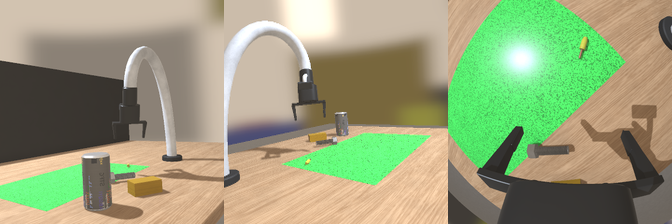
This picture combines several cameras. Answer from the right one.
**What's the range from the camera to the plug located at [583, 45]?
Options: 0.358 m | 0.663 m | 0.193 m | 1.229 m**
0.193 m

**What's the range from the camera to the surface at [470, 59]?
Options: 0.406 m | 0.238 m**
0.238 m

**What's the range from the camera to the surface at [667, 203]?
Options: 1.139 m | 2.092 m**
1.139 m

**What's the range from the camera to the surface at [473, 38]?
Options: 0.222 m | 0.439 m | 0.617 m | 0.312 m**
0.222 m

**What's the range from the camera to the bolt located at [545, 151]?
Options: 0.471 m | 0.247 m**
0.247 m

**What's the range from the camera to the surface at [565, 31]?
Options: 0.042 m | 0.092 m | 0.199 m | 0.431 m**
0.199 m

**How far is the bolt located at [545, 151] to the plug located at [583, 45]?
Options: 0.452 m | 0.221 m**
0.221 m

